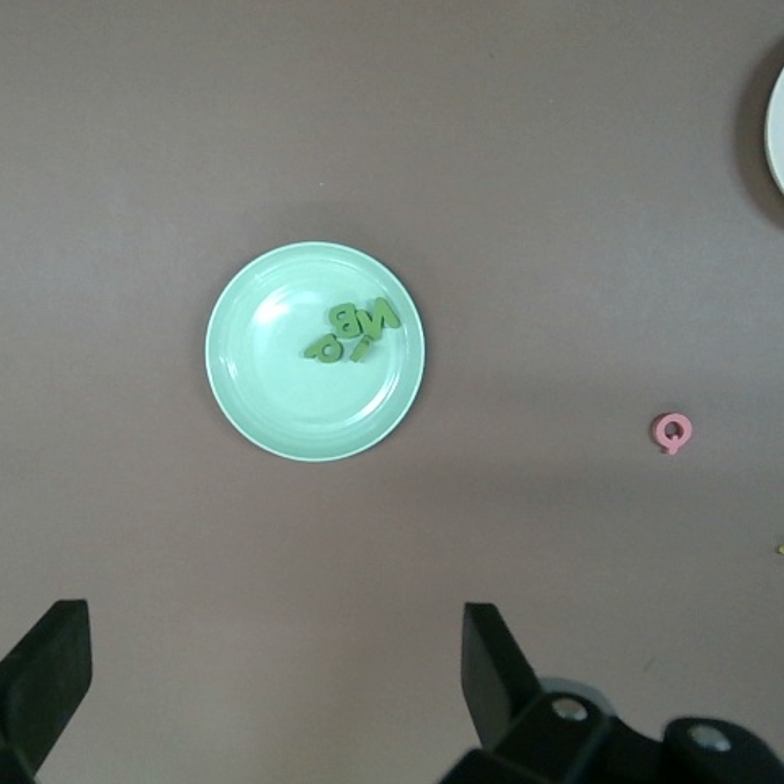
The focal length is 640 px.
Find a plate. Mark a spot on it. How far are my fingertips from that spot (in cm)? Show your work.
Where the fingertips would meet: at (275, 638), depth: about 16.4 cm
Plate: at (301, 407), depth: about 60.3 cm
Ahead = object depth - fingertip depth = 60.3 - 16.4 = 43.9 cm
Right of the fingertips: about -0.3 cm
Down from the fingertips: about -5.4 cm
Straight-line distance = sqrt(ahead^2 + right^2 + down^2) = sqrt(43.9^2 + (-0.3)^2 + (-5.4)^2) = 44.2 cm
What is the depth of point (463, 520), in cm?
61.6
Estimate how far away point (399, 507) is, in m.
0.617
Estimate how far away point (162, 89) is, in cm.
57.6
